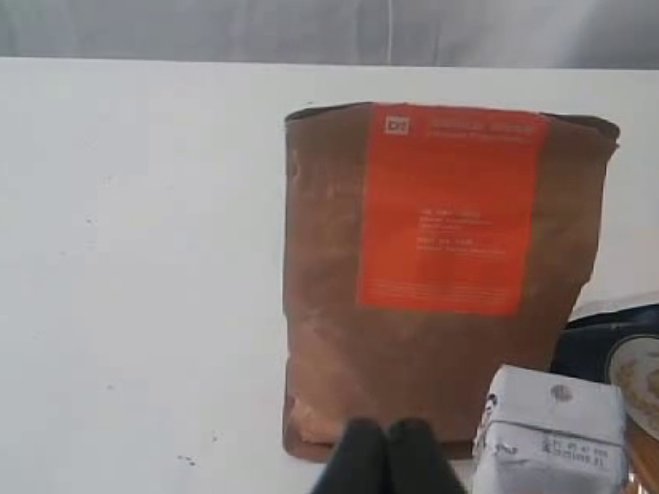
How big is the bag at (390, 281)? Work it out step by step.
Physical size ≈ 11.9 cm
Opposite edges: (284, 279), (581, 286)
Size in the image = √((581 - 284)² + (286 - 279)²) = 297 px
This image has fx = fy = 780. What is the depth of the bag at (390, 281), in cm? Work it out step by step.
Distance from the camera = focal length · physical size / size in the image = 780 · 11.9 / 297 = 31.3 cm
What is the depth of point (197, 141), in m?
0.607
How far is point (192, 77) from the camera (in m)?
0.699
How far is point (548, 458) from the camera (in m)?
0.251
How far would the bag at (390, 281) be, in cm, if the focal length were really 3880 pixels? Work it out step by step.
Distance from the camera = focal length · physical size / size in the image = 3880 · 11.9 / 297 = 155.5 cm
